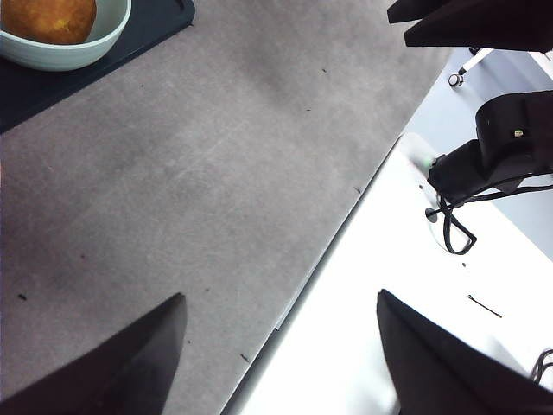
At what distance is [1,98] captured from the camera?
0.288 metres

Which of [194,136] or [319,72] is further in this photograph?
[319,72]

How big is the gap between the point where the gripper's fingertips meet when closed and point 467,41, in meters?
0.189

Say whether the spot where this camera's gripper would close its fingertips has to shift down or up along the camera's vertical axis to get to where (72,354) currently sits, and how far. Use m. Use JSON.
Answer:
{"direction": "down", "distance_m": 0.065}

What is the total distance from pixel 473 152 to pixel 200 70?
30.7 centimetres

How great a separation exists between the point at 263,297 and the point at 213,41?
10.65 inches

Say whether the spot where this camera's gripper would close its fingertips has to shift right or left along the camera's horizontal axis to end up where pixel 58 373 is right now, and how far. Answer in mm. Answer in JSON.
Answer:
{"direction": "left", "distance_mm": 46}

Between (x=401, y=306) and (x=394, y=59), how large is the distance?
1.781 feet

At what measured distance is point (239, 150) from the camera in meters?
0.378

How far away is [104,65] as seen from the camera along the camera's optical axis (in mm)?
337

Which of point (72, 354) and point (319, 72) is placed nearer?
point (72, 354)

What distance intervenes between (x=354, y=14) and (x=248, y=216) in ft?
1.248

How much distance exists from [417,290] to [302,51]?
1.016 ft

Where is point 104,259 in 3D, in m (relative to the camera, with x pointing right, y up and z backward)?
(-0.128, -0.037, -0.284)

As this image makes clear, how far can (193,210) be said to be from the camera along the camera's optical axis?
0.332m

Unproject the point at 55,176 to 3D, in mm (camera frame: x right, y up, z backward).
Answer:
(-167, 23, -289)

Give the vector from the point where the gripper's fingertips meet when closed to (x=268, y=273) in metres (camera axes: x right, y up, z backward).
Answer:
(-0.014, -0.028, -0.221)

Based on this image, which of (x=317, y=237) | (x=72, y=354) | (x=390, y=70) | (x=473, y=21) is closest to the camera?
(x=473, y=21)

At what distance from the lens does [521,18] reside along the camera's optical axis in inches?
7.96

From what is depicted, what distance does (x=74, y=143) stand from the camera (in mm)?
305

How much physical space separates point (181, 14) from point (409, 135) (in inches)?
12.33

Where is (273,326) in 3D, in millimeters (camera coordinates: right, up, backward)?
(-8, -99, -328)

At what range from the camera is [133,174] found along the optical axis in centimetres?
31.8

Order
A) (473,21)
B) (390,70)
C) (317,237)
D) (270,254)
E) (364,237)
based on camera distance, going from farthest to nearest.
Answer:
1. (390,70)
2. (364,237)
3. (317,237)
4. (270,254)
5. (473,21)

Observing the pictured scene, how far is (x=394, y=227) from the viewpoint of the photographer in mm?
441

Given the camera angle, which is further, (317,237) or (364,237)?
(364,237)

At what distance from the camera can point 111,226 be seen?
29.5 centimetres
